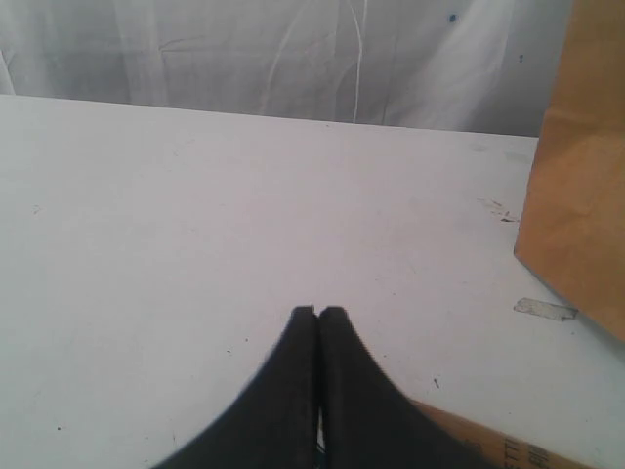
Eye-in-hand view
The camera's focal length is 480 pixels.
- How far back from the lens is the spot at pixel column 348, row 312?
- 37.6 centimeters
- Which has the larger depth value, the spot at pixel column 256, row 243 or the spot at pixel column 523, row 396?
- The spot at pixel column 256, row 243
- What's farther from the viewpoint: the spot at pixel column 526, row 148 or the spot at pixel column 569, row 441?
- The spot at pixel column 526, row 148
